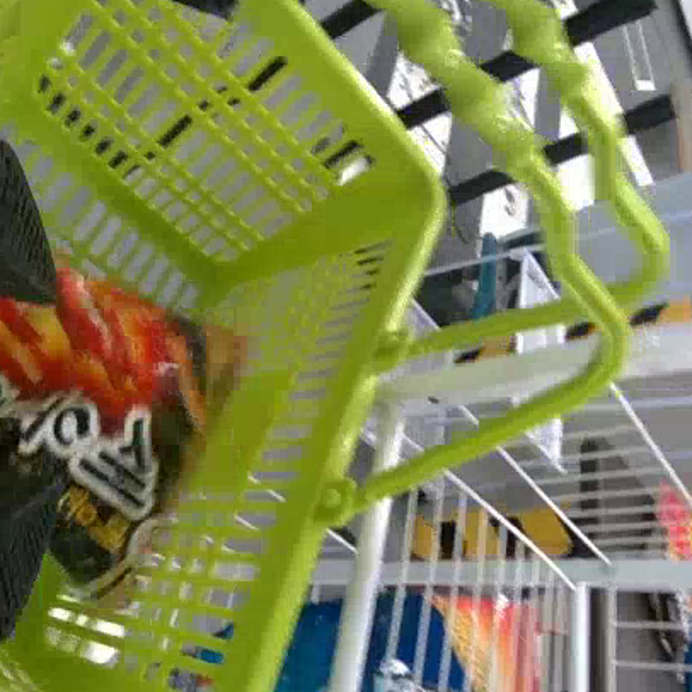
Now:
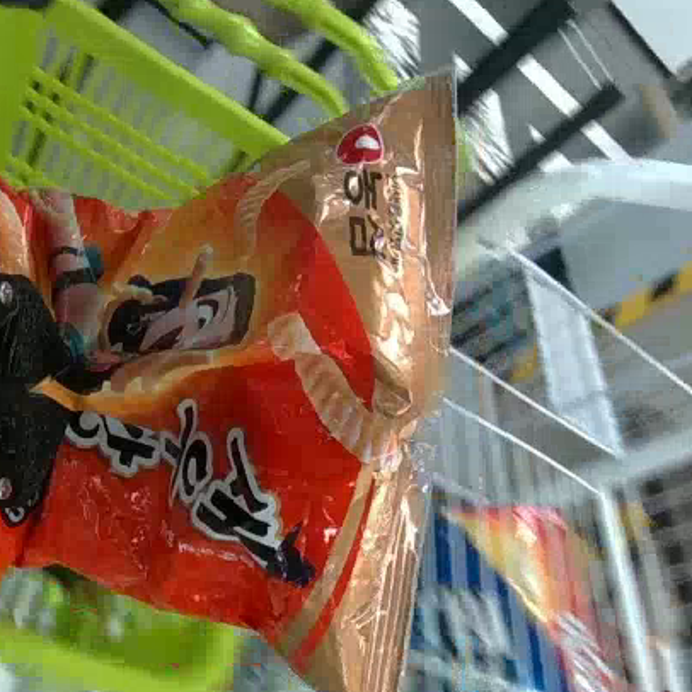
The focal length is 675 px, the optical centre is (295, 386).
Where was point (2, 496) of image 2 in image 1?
on the gripper
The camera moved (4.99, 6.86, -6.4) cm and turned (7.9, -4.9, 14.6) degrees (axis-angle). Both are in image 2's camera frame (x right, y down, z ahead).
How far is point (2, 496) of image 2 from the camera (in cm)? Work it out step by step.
Match in image 1: it moves with the camera, so can't triangulate
Depth by eye ≈ 14.7 cm
